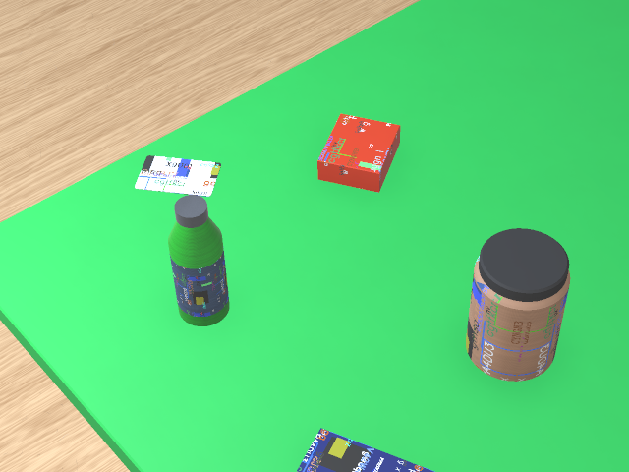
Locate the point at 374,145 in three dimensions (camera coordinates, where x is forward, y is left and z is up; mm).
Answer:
(1275, -66, 99)

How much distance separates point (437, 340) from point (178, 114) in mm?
1538

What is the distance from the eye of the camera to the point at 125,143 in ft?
8.177

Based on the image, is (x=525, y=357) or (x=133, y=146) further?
(x=133, y=146)

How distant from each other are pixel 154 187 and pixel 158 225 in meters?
0.059

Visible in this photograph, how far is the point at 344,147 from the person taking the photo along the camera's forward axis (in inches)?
50.09

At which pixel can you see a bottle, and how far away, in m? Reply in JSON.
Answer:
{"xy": [198, 264], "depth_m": 1.074}

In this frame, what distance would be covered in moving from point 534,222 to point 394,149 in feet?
0.581

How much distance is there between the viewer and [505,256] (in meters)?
1.022

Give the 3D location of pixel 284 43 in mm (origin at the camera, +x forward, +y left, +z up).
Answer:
(2726, 70, 448)

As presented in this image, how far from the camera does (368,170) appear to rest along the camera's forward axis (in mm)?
1247

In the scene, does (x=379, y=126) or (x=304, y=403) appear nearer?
(x=304, y=403)

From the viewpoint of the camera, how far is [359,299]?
3.802 feet

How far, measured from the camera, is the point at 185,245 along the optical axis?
1.064m

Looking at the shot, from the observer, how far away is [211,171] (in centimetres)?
129.1

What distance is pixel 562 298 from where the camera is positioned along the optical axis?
1.017 m

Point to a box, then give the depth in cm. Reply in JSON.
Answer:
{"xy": [359, 152], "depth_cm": 126.6}

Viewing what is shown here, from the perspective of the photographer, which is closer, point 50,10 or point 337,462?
point 337,462

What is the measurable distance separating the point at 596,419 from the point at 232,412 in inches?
12.97
